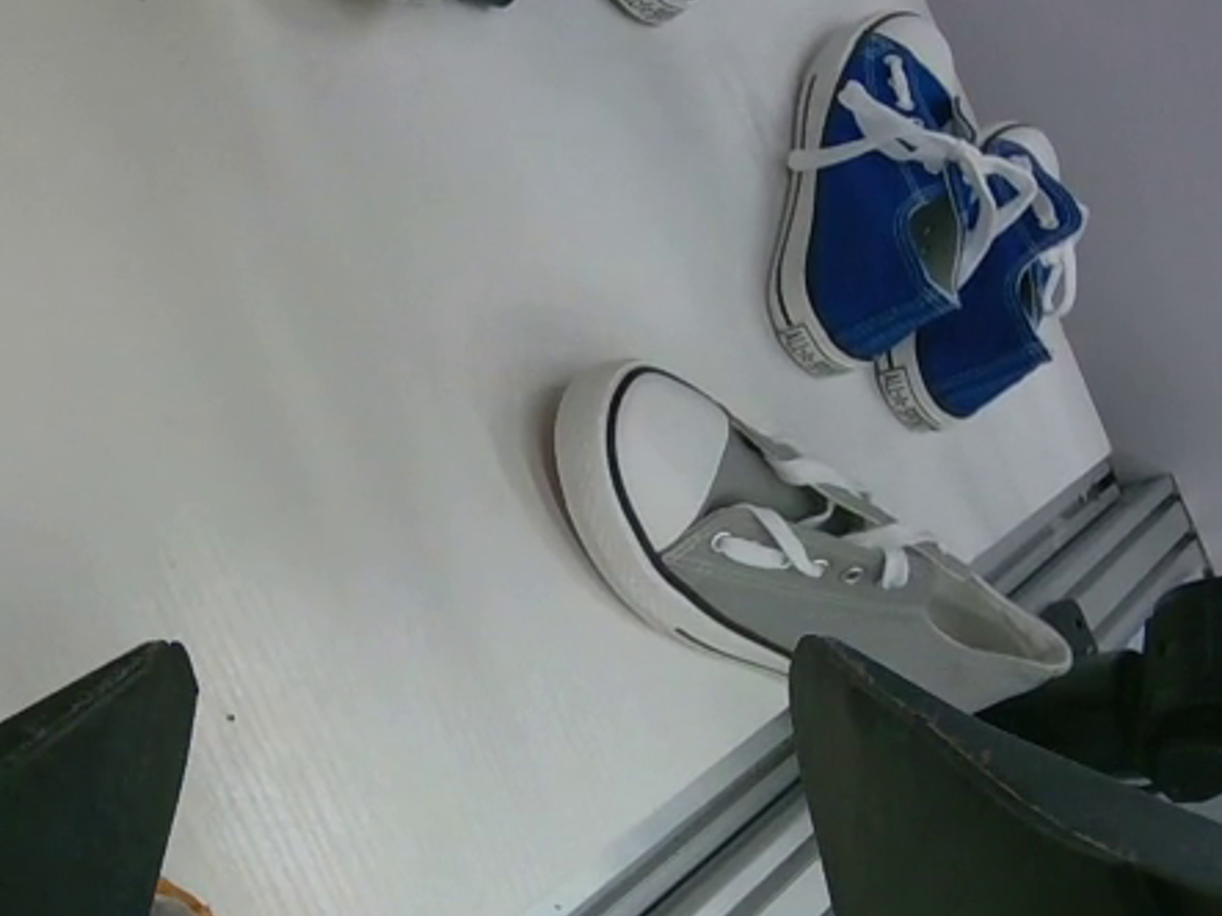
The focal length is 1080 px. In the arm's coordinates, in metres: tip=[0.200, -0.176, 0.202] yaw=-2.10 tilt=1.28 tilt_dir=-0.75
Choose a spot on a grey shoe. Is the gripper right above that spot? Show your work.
Grey shoe: pixel (737, 542)
Spot straight below the gripper: (102, 783)
Offset right in the image ≈ 0.212 m
Offset up in the image ≈ 0.097 m
Image right, in the arm's axes = (cos(yaw), sin(yaw)) = (cos(-2.10), sin(-2.10)) = (-0.505, -0.863)
Image up, in the arm's axes = (-sin(yaw), cos(yaw)) = (0.863, -0.505)
Move = offset right × image right + offset up × image up = 0.212 × (-0.505, -0.863) + 0.097 × (0.863, -0.505) = (-0.023, -0.232) m
Target = tip + move = (0.200, -0.176) + (-0.023, -0.232) = (0.177, -0.408) m
Length of the move = √((-0.023)² + (-0.232)²) = 0.233 m
Lined up (within 0.02 m)? 0.233 ≥ 0.02, so no
